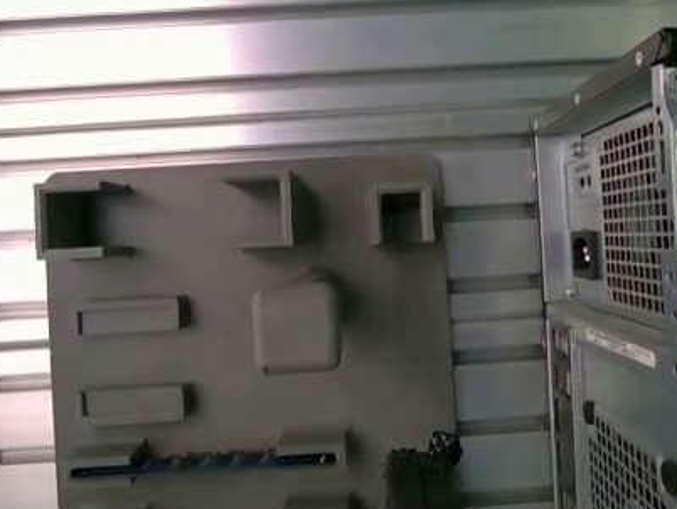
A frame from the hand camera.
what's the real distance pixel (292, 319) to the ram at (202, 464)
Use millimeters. approx. 167 millimetres
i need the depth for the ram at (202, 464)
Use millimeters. approx. 359 millimetres
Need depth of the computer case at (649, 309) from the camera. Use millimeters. approx. 253 millimetres
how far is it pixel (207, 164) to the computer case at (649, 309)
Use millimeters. approx. 235 millimetres
